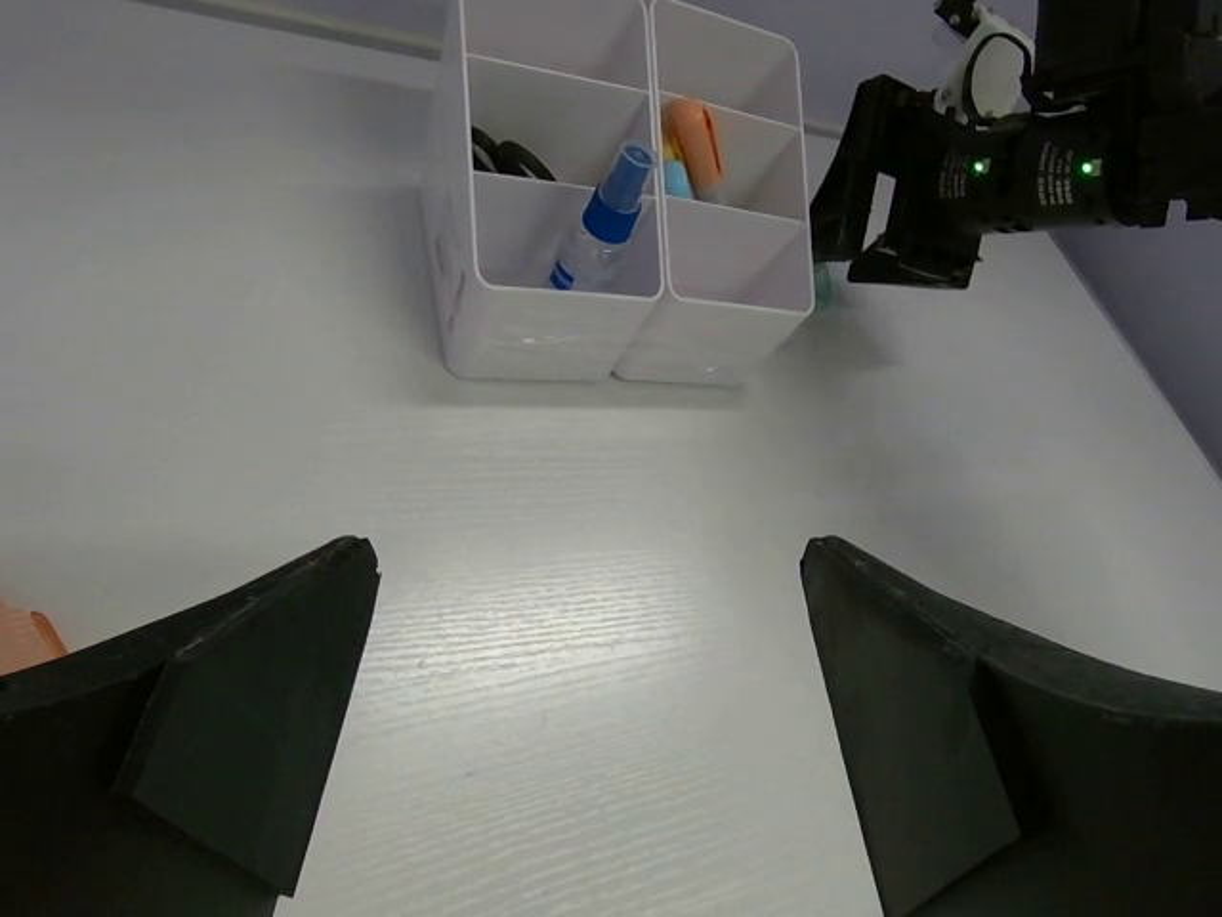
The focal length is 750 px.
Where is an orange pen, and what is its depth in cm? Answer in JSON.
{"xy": [690, 119], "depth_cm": 36.4}
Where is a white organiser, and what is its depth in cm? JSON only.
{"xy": [566, 77], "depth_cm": 34.8}
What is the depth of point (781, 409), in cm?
45.5
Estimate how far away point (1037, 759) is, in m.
0.066
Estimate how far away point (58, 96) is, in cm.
36.9
